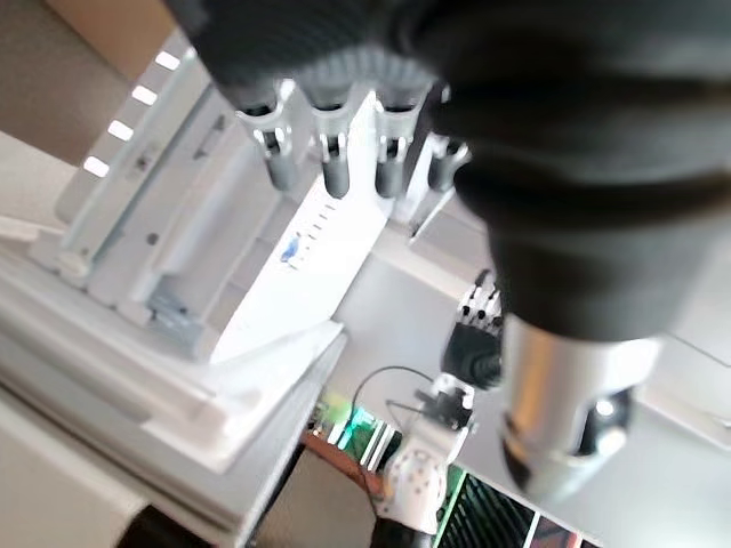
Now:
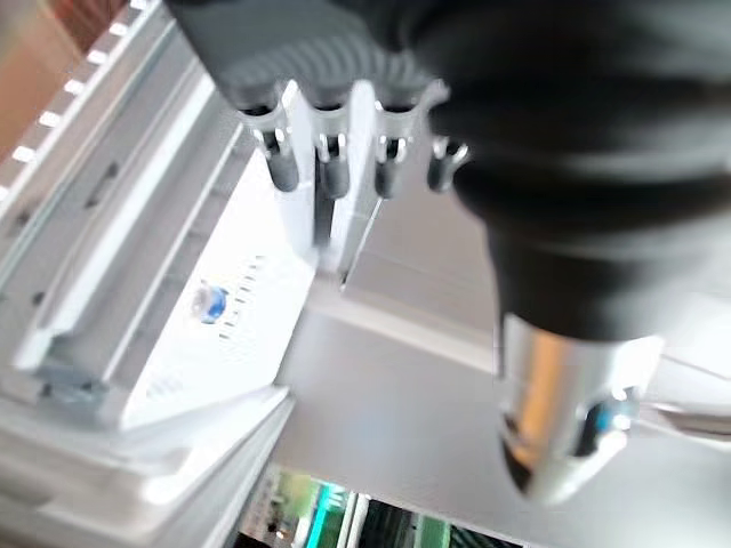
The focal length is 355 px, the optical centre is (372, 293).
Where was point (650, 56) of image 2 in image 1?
on the gripper
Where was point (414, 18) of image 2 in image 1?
on the gripper
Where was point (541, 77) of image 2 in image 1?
on the gripper
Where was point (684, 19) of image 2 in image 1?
on the gripper
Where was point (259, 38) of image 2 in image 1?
moved
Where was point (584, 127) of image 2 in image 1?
on the gripper
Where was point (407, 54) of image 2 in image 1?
on the gripper
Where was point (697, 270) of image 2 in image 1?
on the gripper
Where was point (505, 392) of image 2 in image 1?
on the gripper
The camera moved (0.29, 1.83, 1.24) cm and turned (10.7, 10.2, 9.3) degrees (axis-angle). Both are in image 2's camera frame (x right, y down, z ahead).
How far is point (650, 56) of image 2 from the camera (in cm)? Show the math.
Match in image 1: it moves with the camera, so can't triangulate
Depth by eye ≈ 4.1 cm
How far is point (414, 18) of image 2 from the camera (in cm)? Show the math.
Match in image 1: it moves with the camera, so can't triangulate
Depth by eye ≈ 5.4 cm
